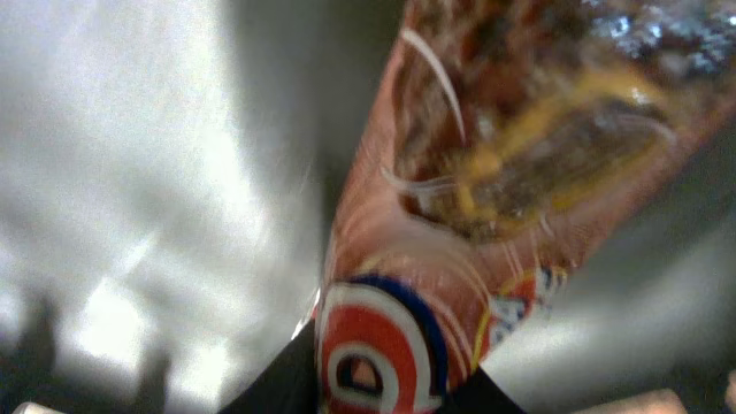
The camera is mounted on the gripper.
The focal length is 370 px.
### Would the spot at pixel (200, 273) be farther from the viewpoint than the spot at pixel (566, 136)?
Yes.

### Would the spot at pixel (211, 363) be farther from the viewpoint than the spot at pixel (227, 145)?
Yes.

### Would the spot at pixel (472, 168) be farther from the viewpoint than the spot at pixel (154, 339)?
No.

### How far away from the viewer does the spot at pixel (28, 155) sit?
71 mm.

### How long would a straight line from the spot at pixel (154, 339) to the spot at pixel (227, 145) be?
73 mm.

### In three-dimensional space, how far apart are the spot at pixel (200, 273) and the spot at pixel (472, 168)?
68 mm.

